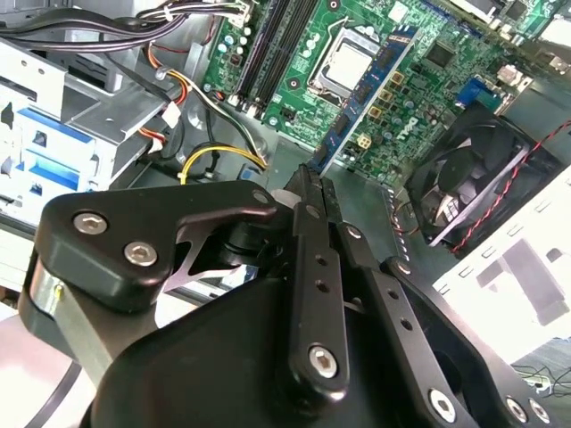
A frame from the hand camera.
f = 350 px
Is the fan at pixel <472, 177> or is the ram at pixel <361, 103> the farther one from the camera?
the fan
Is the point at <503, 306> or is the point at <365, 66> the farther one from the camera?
the point at <503, 306>
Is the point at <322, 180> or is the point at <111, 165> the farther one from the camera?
the point at <111, 165>
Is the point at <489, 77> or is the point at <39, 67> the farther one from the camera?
the point at <489, 77>
